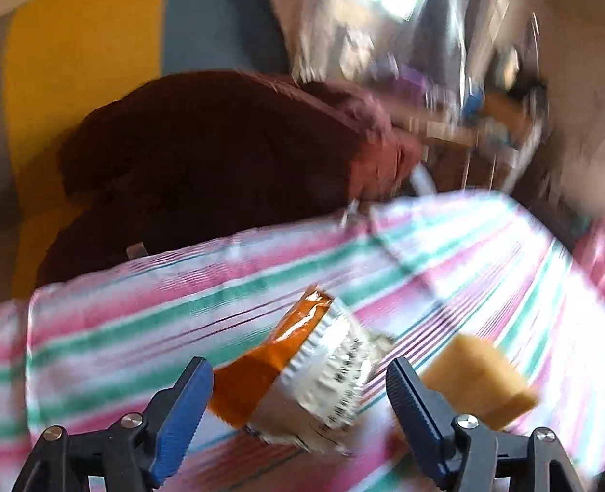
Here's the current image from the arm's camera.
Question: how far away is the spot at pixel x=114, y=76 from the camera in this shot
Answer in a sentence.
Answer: Seen from the camera, the spot at pixel x=114, y=76 lies at a depth of 46.3 cm.

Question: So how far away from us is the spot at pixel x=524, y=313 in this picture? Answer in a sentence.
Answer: The range from the camera to the spot at pixel x=524, y=313 is 29.8 cm.

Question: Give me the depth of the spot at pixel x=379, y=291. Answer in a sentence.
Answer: Along the camera's viewing axis, the spot at pixel x=379, y=291 is 26.7 cm out.

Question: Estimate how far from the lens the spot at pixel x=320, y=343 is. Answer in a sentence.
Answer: Seen from the camera, the spot at pixel x=320, y=343 lies at a depth of 12.8 cm.

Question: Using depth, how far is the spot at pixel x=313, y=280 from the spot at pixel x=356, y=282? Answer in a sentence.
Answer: From the spot at pixel x=313, y=280 to the spot at pixel x=356, y=282 it is 4.2 cm.

